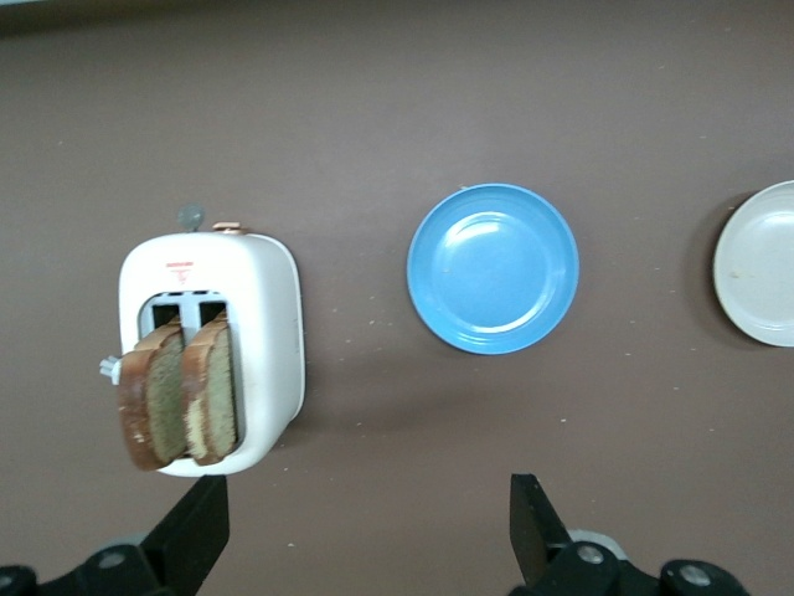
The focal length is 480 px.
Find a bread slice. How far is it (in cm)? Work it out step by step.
Pixel: (150, 396)
Endpoints: (149, 334), (153, 469)
Span in the image = √((153 - 149)² + (469 - 334)²) = 135 px
True span ≈ 10.6 cm
Depth = focal length · true span / span in the image = 480 · 10.6 / 135 = 37.7 cm
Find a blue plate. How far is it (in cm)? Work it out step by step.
Pixel: (491, 255)
Endpoints: (407, 268), (578, 268)
Span in the image = 578 - 407 = 171 px
True span ≈ 19.9 cm
Depth = focal length · true span / span in the image = 480 · 19.9 / 171 = 55.9 cm
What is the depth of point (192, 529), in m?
0.13
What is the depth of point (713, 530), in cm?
61.9
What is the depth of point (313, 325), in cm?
58.4
